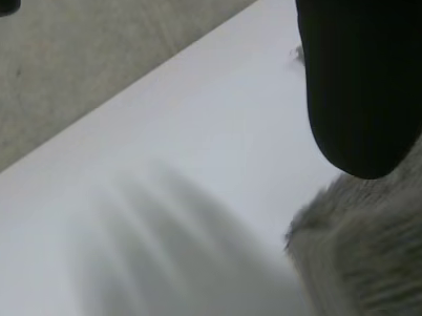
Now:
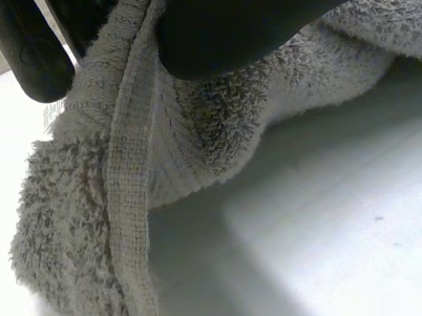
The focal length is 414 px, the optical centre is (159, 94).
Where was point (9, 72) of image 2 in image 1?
[6, 172]
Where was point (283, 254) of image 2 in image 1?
out of view
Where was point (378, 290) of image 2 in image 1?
out of view
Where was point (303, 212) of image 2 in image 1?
out of view
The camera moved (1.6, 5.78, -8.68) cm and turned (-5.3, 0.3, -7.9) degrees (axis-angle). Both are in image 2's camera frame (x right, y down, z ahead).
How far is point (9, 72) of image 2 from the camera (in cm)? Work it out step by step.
Same point in image 1: (6, 172)
Lens distortion: small
Corrected for the turn = (6, 172) rotated by (5.3, -0.3, 7.9) degrees = (-1, 112)
Disparity in y = 112 - 72 = 40 px
Pixels from centre = 112 - 94 = 18 px
Depth = (focal length × move down - pixels from centre × move ahead) / disparity = (414 × 5.78 - 18 × (-8.68)) / 40 = (2392.92 - (-156.24)) / 40 = 2549.16 / 40 = 63.7 cm
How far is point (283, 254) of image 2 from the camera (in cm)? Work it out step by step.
Same point in image 1: out of view, so can't triangulate
Depth ≈ 16.4 cm
